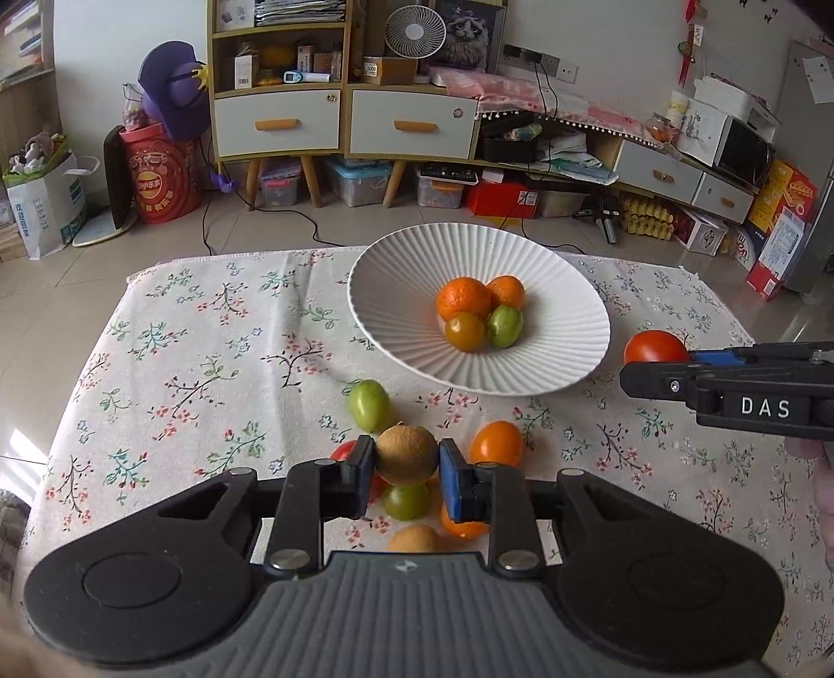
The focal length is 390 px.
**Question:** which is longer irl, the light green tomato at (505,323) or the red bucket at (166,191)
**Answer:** the red bucket

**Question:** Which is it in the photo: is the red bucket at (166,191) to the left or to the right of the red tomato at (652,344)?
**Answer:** left

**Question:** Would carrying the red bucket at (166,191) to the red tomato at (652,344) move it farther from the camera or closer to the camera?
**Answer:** closer

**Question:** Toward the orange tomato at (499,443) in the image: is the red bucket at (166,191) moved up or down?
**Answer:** down

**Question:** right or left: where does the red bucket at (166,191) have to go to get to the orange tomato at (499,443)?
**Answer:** right

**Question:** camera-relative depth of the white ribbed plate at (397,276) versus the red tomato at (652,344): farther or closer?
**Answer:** farther

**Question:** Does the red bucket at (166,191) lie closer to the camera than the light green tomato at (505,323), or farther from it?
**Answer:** farther

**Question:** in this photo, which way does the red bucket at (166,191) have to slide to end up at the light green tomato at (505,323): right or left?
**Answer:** right

